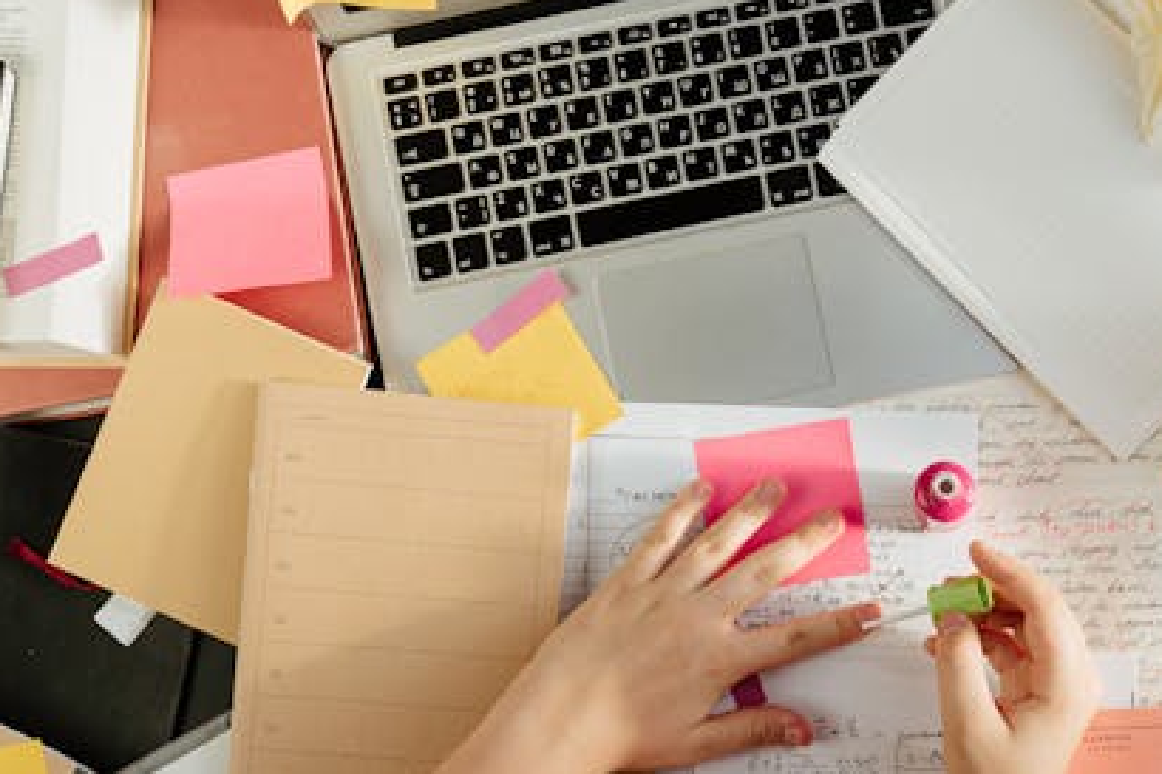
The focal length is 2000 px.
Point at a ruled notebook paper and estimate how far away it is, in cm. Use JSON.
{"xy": [386, 591], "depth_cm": 93.2}
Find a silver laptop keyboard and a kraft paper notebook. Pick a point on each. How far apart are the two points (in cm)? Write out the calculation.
Silver laptop keyboard: at (639, 123), depth ≈ 94.1 cm
Kraft paper notebook: at (185, 457), depth ≈ 95.2 cm
Difference in the image plane ≈ 26.7 cm
Depth difference = 95.2 − 94.1 = 1.1 cm
Straight-line distance = √(difference in the image plane² + depth difference²) = √(26.7² + 1.1²) = 26.7 cm
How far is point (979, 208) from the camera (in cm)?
91.7
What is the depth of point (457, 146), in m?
0.95
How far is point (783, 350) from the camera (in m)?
0.94
